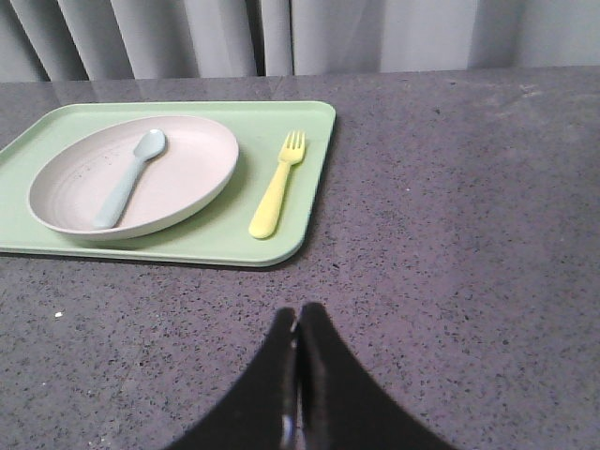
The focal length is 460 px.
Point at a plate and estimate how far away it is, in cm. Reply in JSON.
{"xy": [180, 182], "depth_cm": 45.7}
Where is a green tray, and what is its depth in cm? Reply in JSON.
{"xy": [213, 236], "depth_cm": 39.1}
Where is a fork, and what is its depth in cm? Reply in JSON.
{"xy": [265, 219], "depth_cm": 39.0}
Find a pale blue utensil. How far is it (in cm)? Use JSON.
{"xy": [153, 144], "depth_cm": 50.2}
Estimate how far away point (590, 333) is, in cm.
28.7
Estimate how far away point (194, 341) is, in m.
0.314
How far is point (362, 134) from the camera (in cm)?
49.8
